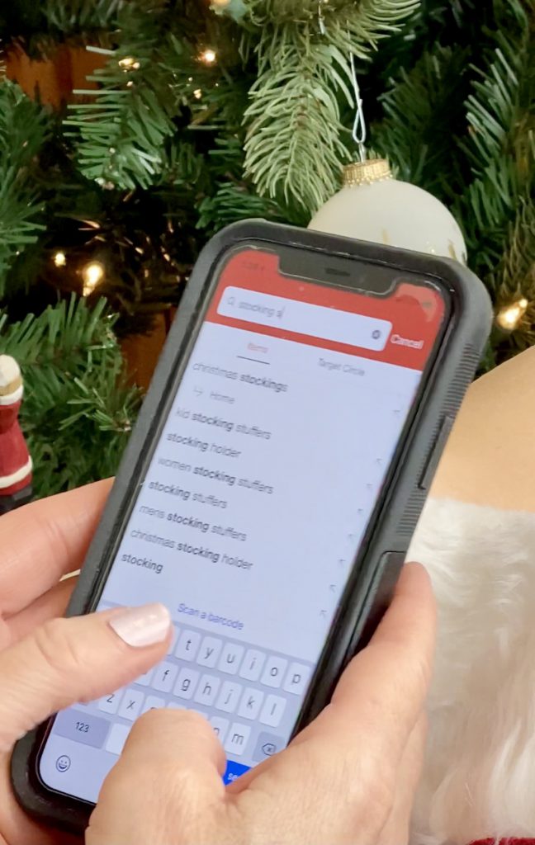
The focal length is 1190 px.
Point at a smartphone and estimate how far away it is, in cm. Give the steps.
Position in the image: (270, 492)
Opposite edges: (79, 825), (388, 251)
Apparent size = √((388 - 79)² + (825 - 251)²) = 652 px
Actual size ≈ 16.6 cm
Distance = focal length · actual size / apparent size = 1190 · 16.6 / 652 = 30.3 cm
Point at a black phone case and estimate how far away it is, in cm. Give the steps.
Position in the image: (387, 516)
Opposite edges: (44, 819), (447, 261)
Apparent size = √((447 - 44)² + (819 - 261)²) = 688 px
Actual size ≈ 17.2 cm
Distance = focal length · actual size / apparent size = 1190 · 17.2 / 688 = 29.8 cm
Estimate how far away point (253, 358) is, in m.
0.315
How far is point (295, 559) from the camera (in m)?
0.298
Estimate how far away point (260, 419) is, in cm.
30.9
